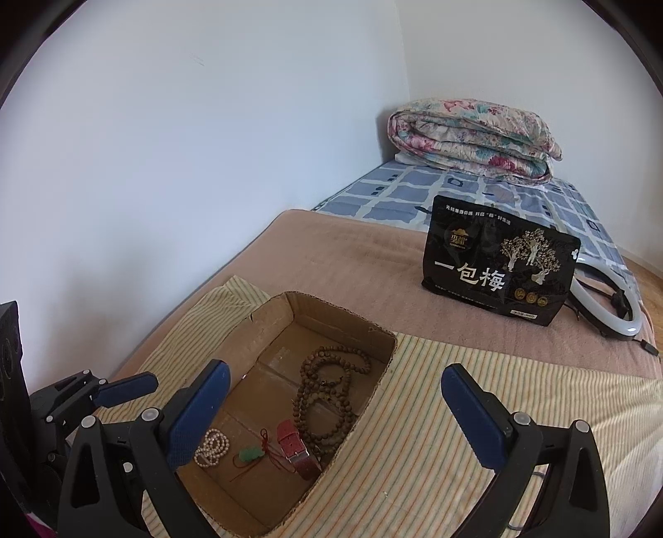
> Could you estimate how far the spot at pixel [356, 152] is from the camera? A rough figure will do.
Roughly 84cm.
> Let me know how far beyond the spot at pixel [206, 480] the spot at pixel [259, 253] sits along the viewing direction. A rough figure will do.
Roughly 33cm.
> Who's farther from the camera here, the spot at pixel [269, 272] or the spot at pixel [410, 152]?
The spot at pixel [410, 152].
